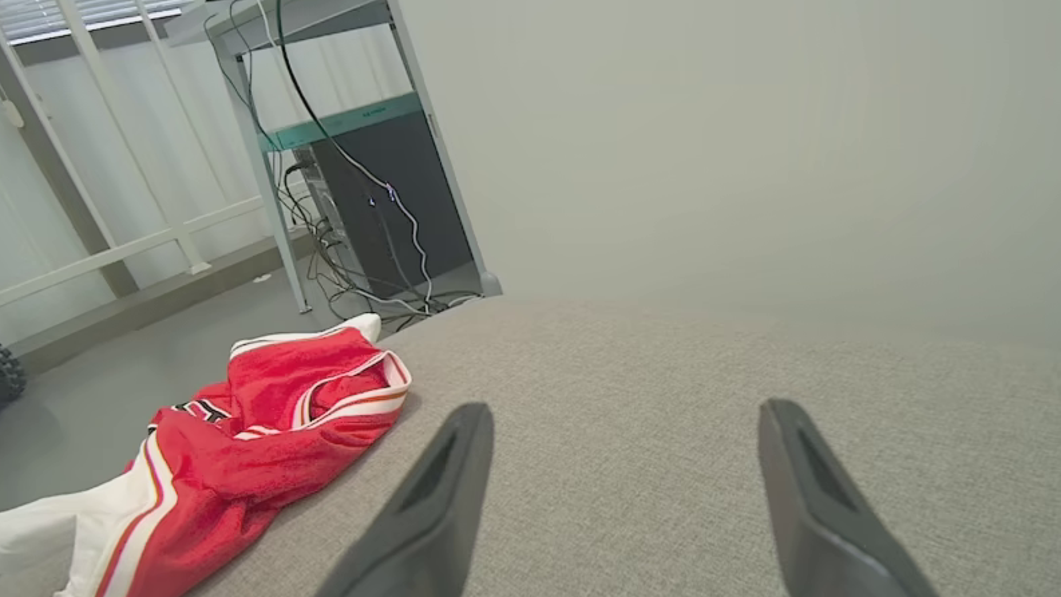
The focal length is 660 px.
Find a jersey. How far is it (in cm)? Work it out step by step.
Pixel: (228, 457)
Opposite edges: (68, 569), (386, 349)
Apparent size = √((386 - 68)² + (569 - 349)²) = 387 px
True size ≈ 20.8 cm
Distance from the camera = focal length × true size / apparent size = 660 × 20.8 / 387 = 35.5 cm
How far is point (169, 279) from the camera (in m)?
2.080
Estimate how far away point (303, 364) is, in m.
0.451
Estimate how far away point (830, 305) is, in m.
0.733
